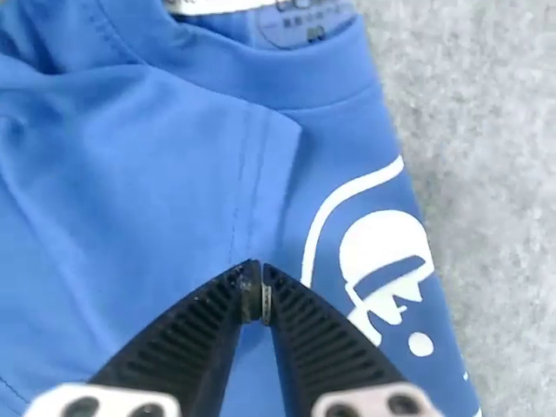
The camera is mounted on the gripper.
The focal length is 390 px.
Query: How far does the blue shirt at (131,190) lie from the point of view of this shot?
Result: 13.7 cm
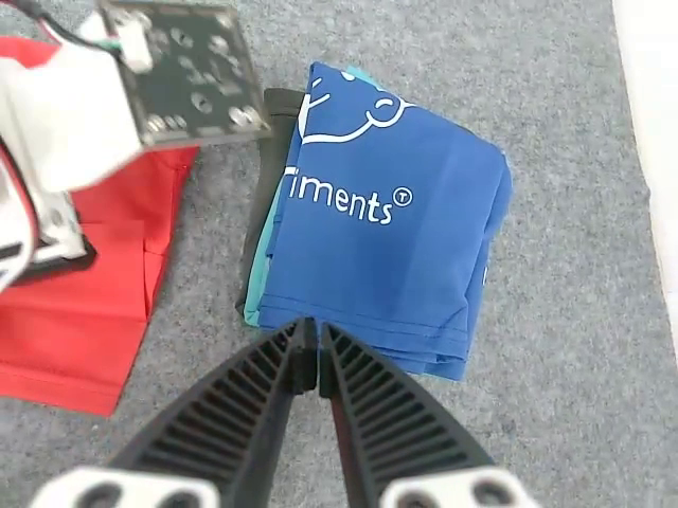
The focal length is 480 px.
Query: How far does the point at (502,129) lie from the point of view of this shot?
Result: 41.8 cm
